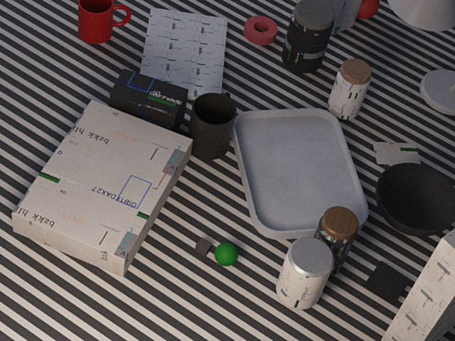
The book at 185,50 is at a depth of 1.73 m.
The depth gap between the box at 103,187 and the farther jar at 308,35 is 0.23 m.
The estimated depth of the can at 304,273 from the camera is 1.32 m.
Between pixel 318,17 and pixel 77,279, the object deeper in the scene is pixel 318,17.
